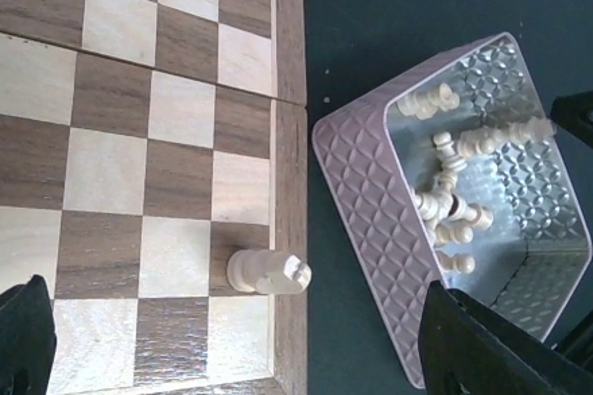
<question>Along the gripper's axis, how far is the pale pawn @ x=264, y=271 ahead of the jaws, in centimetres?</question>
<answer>8.3</answer>
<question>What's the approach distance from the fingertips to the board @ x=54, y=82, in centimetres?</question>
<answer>10.3</answer>
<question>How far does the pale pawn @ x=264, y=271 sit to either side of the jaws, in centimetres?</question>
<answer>0.9 to the right</answer>
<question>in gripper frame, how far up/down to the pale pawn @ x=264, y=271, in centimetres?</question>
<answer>6.0 down</answer>
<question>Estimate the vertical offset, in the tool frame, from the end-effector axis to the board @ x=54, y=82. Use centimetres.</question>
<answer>0.7 up</answer>
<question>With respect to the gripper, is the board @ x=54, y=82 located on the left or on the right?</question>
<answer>left</answer>
